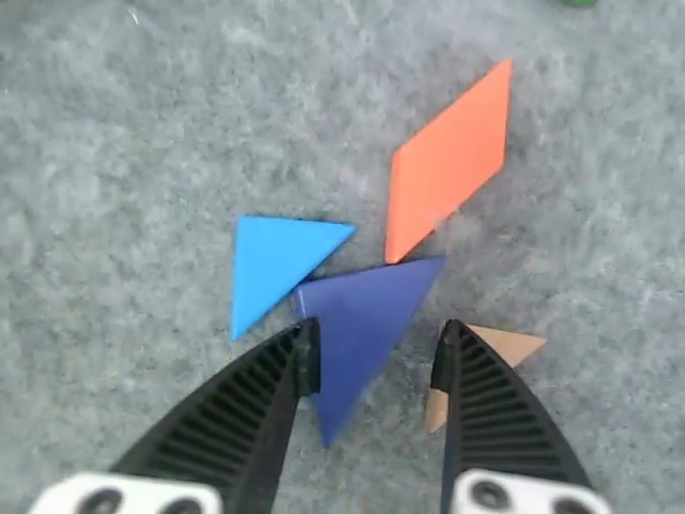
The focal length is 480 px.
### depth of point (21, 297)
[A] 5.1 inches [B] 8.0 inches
A

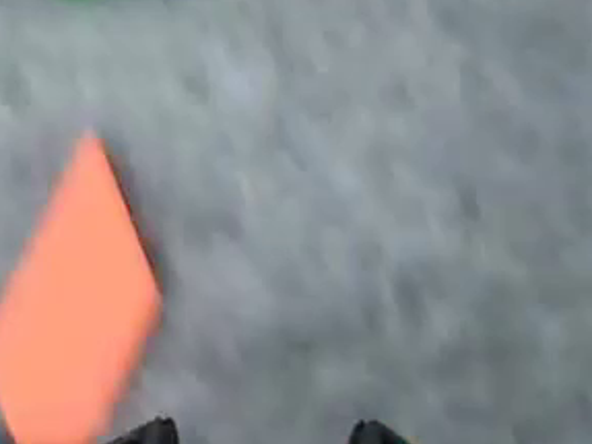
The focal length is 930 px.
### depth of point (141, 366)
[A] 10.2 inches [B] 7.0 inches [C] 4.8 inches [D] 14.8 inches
B

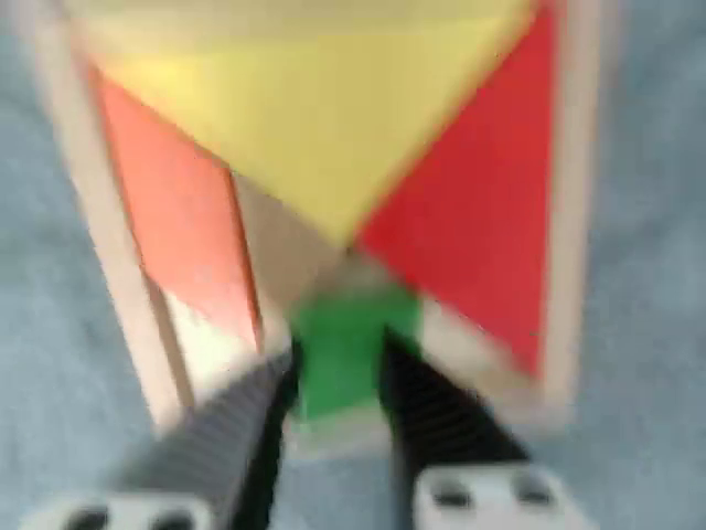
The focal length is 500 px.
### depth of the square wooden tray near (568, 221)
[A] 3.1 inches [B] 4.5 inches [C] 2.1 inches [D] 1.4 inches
B

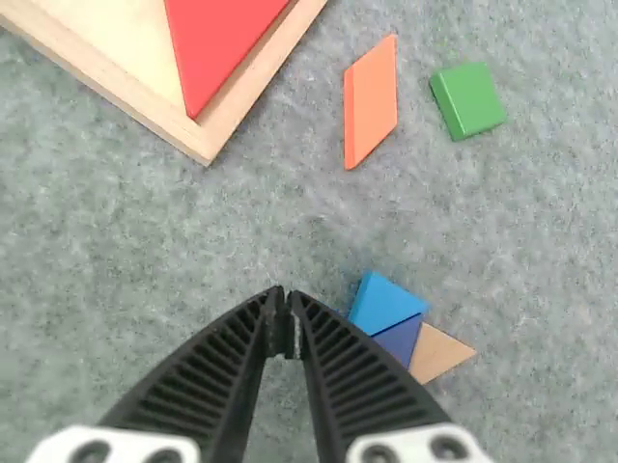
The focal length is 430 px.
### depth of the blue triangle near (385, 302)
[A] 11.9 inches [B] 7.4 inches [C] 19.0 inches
B

